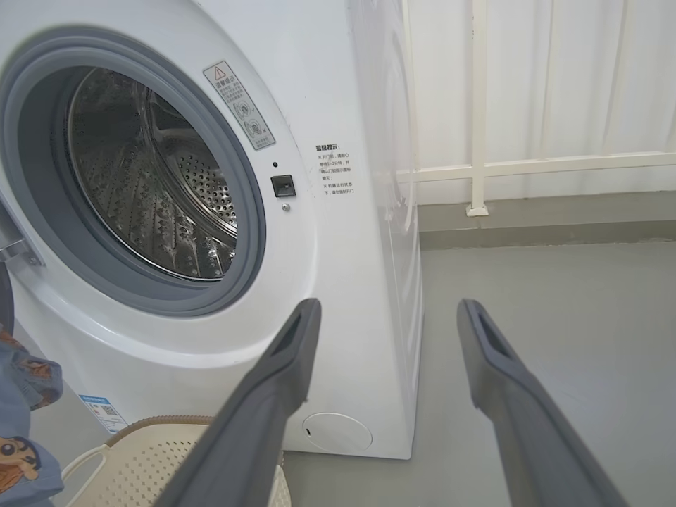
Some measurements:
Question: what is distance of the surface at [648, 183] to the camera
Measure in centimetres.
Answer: 99.0 centimetres

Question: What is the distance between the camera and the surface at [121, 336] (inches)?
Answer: 21.6 inches

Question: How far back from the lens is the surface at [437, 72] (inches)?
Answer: 36.7 inches

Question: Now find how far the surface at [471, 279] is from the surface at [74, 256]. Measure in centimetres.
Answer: 84.0 centimetres

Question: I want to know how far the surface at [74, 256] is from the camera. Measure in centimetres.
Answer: 49.6 centimetres

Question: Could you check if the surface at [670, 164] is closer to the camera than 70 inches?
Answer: yes

